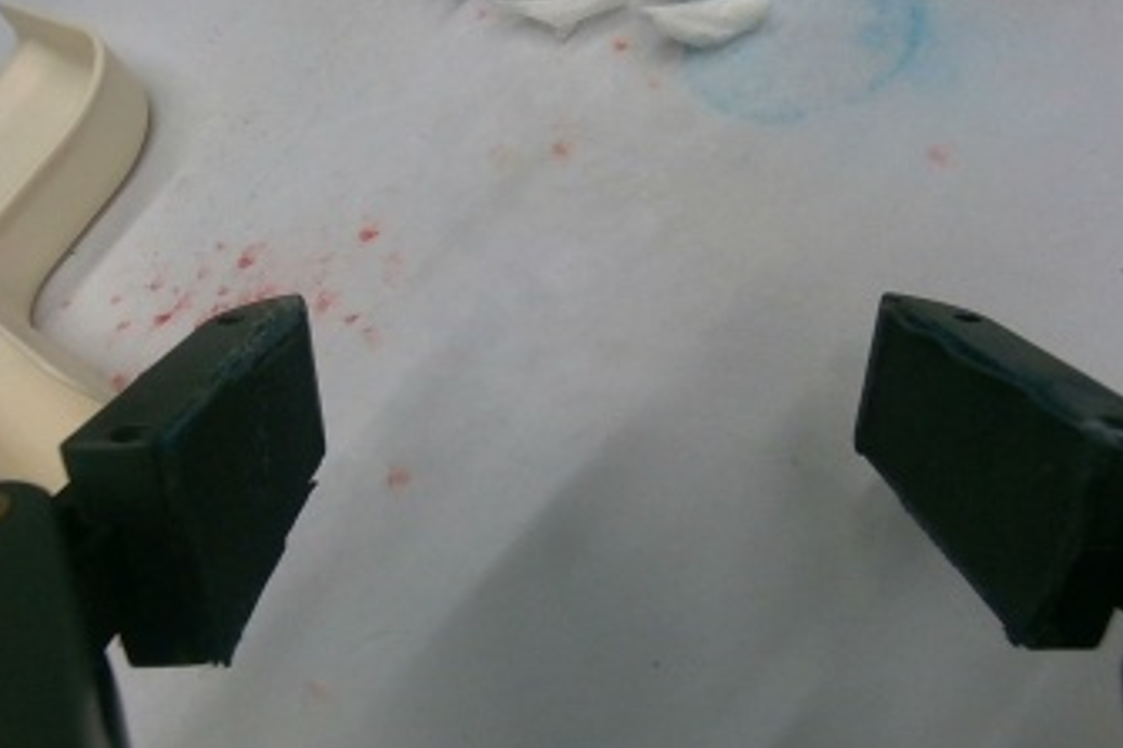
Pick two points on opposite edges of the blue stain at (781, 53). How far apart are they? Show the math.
Physical size ≈ 4.4 cm
Opposite edges: (688, 53), (916, 53)
Size in pixels = 916 − 688 = 228 px
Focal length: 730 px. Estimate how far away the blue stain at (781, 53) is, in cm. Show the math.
Depth = focal length × physical size / size in pixels = 730 × 4.4 / 228 = 14.1 cm
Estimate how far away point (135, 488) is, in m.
0.070
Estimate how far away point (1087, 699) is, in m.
0.089
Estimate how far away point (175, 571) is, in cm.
7.3
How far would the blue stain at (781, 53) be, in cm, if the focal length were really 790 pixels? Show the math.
Depth = focal length × physical size / size in pixels = 790 × 4.4 / 228 = 15.2 cm
